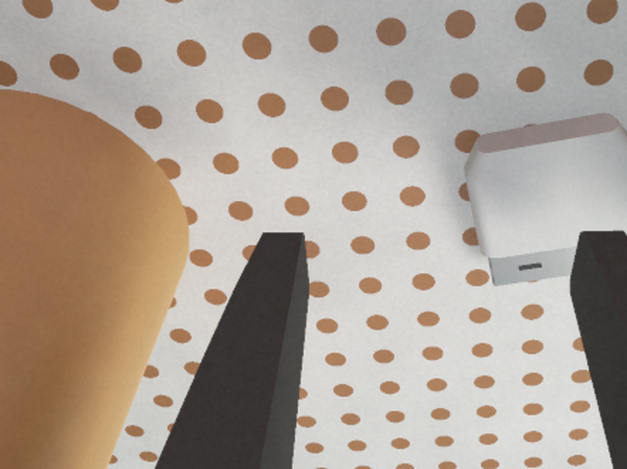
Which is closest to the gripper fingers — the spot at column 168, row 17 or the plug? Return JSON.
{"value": "plug"}

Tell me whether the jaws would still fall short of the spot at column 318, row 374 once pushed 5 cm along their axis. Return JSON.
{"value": false}

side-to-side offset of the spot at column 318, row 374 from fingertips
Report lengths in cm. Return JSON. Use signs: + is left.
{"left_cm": 2.8}

